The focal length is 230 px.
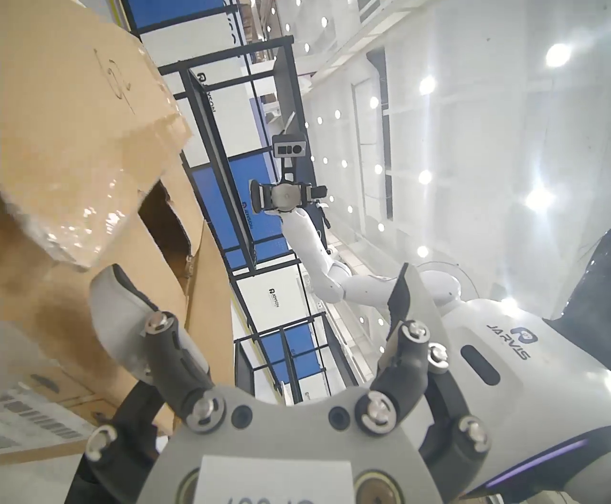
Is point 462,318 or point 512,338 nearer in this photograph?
point 512,338

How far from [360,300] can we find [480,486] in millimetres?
438

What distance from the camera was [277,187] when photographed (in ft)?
1.428

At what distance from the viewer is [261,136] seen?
2.799 meters

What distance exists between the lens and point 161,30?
2.142 metres

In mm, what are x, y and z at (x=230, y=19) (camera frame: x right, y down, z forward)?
(-639, -2471, 2224)

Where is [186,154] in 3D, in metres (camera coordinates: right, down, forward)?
(-1.283, -1.236, 2.743)

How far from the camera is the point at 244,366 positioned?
64.28 inches

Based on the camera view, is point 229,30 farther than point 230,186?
Yes

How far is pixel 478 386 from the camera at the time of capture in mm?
315

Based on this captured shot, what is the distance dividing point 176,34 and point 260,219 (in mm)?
2194

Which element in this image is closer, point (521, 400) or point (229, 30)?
point (521, 400)

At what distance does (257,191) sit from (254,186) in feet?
0.039

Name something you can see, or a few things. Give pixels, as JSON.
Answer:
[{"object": "box", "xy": [71, 119]}, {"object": "loose clear tape", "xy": [81, 225]}]

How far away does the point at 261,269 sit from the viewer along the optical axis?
102.7 cm

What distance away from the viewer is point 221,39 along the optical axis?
7.511ft

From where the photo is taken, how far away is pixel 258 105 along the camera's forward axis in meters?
2.640

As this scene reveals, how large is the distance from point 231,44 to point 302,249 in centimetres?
291.1
